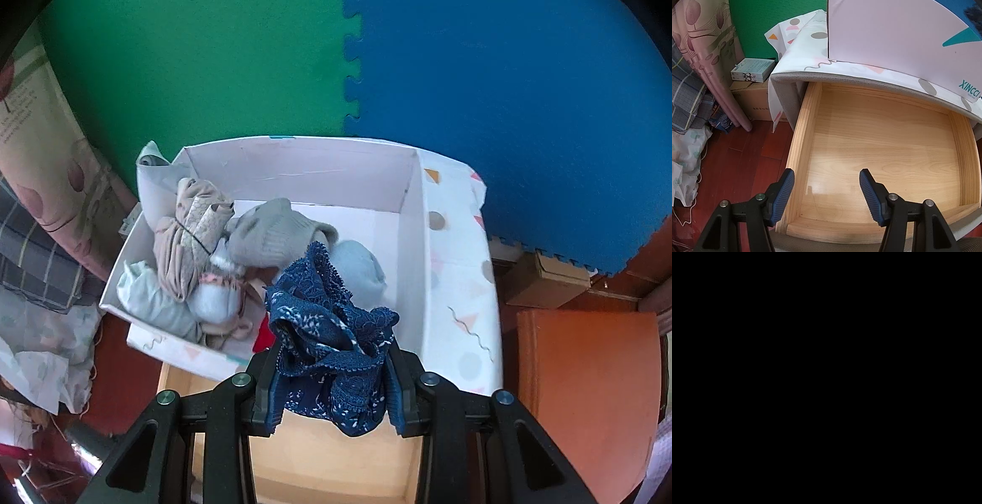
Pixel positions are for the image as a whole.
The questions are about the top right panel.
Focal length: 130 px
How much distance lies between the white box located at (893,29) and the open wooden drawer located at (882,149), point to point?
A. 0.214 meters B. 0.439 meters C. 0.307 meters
A. 0.214 meters
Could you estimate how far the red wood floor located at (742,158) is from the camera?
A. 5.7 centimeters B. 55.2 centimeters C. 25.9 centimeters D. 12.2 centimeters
B. 55.2 centimeters
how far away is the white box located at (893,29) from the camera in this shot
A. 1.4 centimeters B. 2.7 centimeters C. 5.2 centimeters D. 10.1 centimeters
D. 10.1 centimeters
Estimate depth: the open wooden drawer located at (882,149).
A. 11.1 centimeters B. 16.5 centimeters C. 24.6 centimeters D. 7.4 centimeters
C. 24.6 centimeters
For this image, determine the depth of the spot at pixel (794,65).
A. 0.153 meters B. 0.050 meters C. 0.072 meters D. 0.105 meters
A. 0.153 meters
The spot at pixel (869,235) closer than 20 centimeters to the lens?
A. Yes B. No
A. Yes
